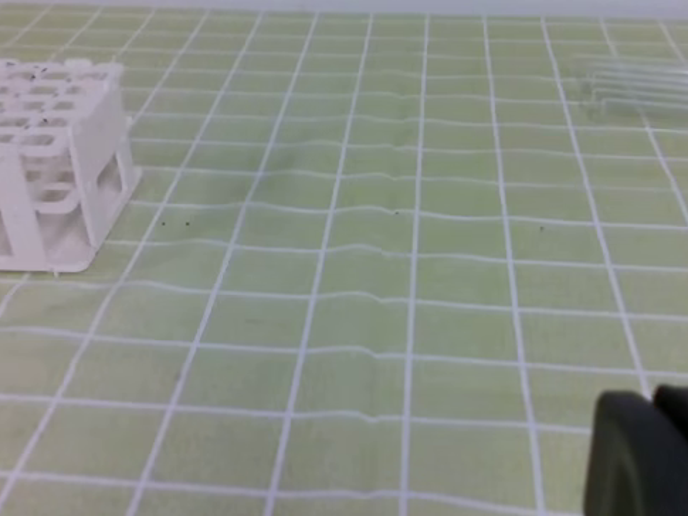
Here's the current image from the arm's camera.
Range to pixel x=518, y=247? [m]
~0.44 meters.

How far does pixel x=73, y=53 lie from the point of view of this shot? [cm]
~68 centimeters.

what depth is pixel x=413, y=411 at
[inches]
~13 inches.

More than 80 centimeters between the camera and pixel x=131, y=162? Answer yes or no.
No.

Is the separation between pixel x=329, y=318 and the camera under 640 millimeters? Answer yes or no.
Yes.

